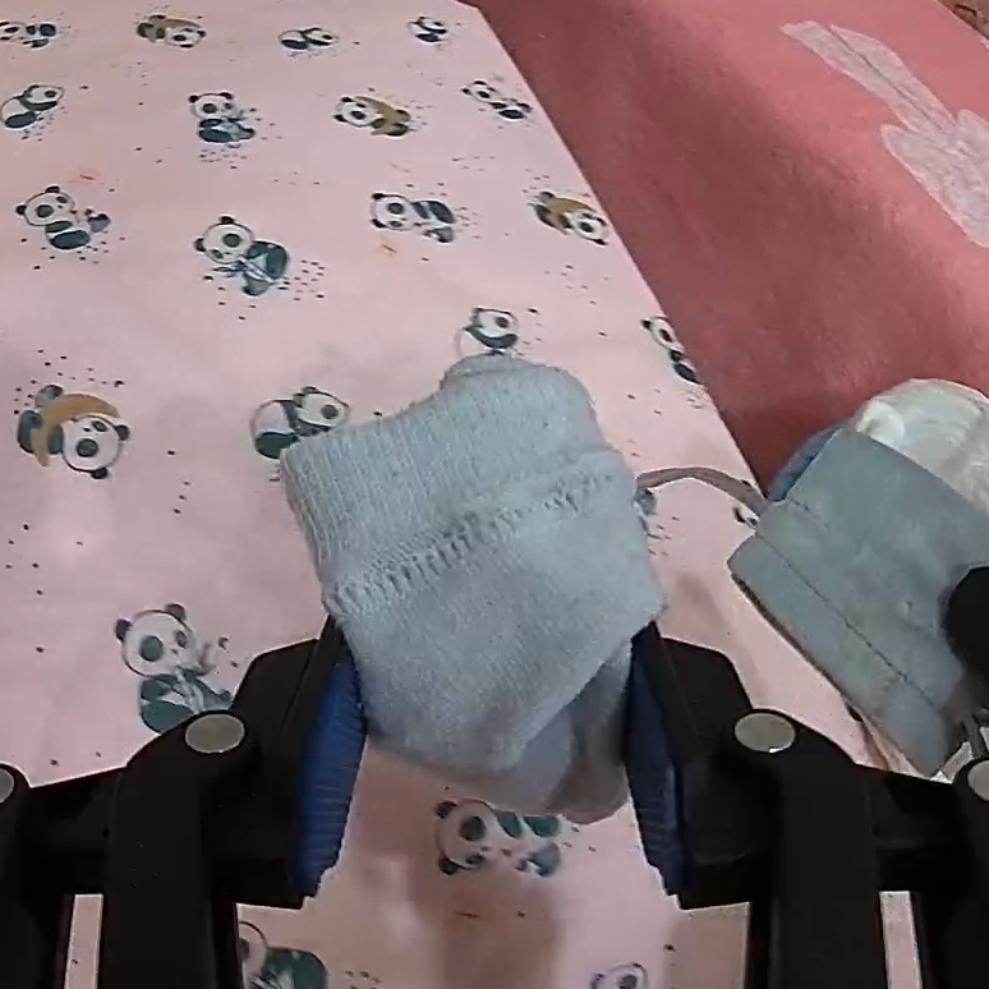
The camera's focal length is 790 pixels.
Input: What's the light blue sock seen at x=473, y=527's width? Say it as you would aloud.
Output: Four centimetres
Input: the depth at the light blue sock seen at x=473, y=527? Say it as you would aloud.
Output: Ten centimetres
